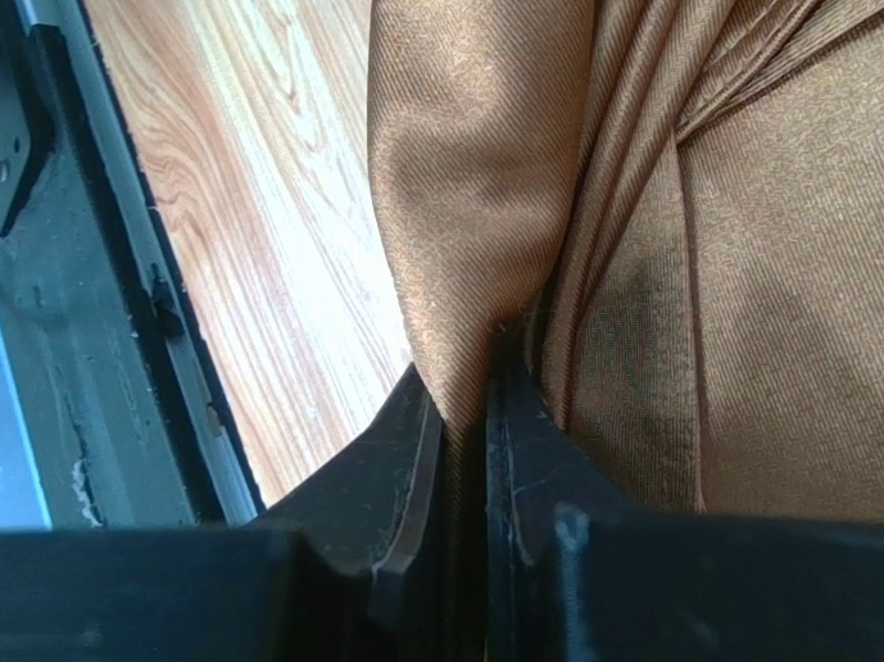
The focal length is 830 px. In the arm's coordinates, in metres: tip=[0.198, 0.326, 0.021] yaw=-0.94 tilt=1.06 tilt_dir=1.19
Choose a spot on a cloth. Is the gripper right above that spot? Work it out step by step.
Cloth: pixel (830, 100)
Going straight down, the gripper lands at: (508, 372)
Offset right in the image: about 0.060 m
Offset up in the image: about 0.044 m
Image right, in the arm's axes = (cos(yaw), sin(yaw)) = (cos(-0.94), sin(-0.94)) = (0.590, -0.808)
Image up, in the arm's axes = (-sin(yaw), cos(yaw)) = (0.808, 0.590)
Move = offset right * image right + offset up * image up = 0.060 * (0.590, -0.808) + 0.044 * (0.808, 0.590) = (0.071, -0.023) m
Goal = tip + move = (0.198, 0.326) + (0.071, -0.023) = (0.269, 0.303) m
Distance to move = sqrt(0.071^2 + (-0.023)^2) = 0.075 m
Lined up (within 0.02 m)? 0.075 >= 0.02, so no
